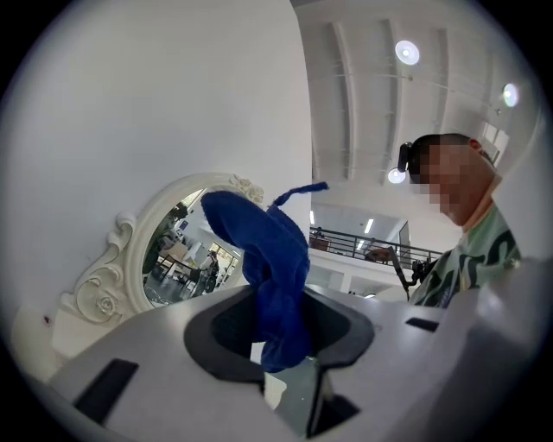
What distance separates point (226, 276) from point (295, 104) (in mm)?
1458

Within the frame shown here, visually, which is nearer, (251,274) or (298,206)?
(251,274)

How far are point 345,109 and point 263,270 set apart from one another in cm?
583.2

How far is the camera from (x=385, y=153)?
3.919m

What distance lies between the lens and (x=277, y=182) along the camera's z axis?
2.845 ft

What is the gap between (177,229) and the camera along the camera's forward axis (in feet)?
1.216

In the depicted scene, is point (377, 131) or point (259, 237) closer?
point (259, 237)

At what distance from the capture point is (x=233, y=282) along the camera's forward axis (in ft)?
1.976

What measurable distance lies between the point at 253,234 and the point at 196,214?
0.425m

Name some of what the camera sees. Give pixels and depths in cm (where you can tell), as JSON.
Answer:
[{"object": "mirror", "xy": [176, 260]}, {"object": "cloth", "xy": [268, 260], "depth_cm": 9.6}]

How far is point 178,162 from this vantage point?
0.319 m

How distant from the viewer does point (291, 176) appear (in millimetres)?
1067

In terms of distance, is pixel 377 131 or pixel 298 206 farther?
pixel 377 131

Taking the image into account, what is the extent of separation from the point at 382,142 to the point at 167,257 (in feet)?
20.843

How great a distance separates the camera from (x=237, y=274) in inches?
24.89

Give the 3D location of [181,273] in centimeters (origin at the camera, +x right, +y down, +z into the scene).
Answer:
(-34.7, 19.3, 39.6)

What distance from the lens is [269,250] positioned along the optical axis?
3.74 inches

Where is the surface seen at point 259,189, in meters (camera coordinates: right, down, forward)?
(-0.079, -0.149, 0.614)
